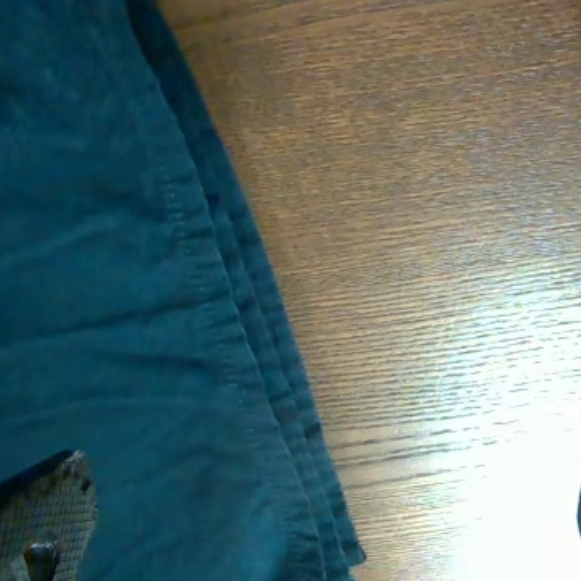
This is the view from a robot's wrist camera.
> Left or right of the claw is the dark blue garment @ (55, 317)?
left
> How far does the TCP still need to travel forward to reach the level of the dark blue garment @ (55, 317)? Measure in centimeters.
9.2 cm
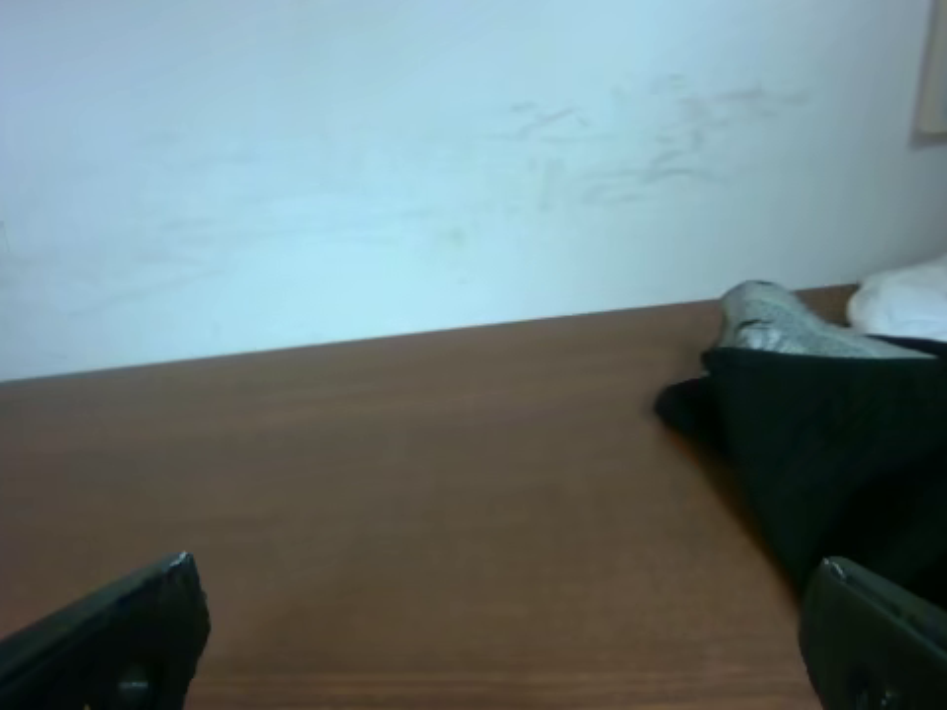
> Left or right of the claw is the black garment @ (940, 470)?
right
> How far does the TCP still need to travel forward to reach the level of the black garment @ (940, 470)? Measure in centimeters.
19.3 cm
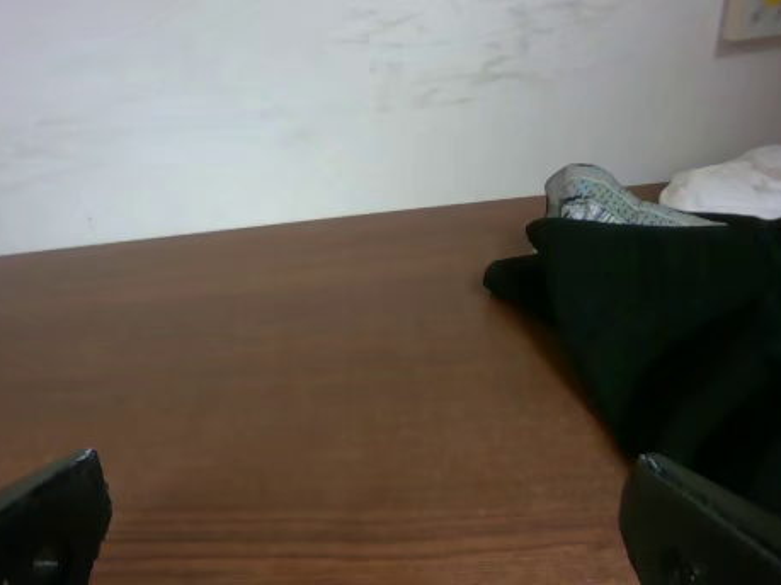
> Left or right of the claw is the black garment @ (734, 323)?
right
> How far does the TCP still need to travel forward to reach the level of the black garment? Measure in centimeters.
18.6 cm
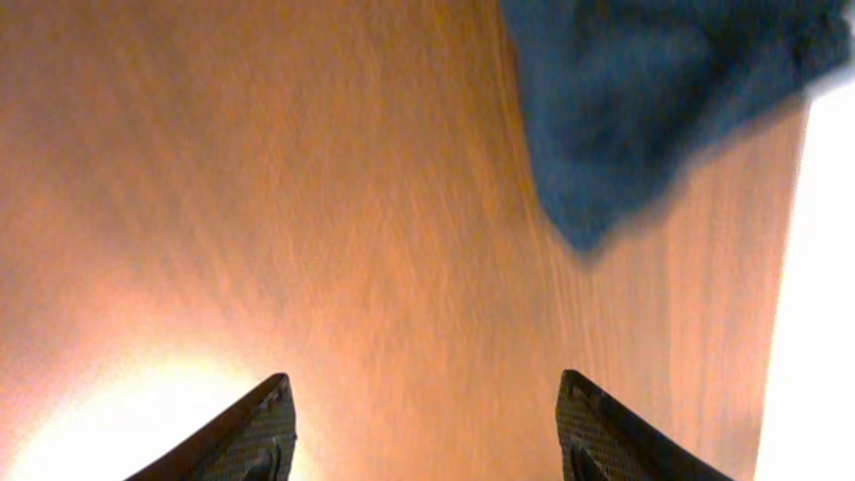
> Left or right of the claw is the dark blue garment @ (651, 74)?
right
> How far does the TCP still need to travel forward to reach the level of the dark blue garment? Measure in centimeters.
17.6 cm
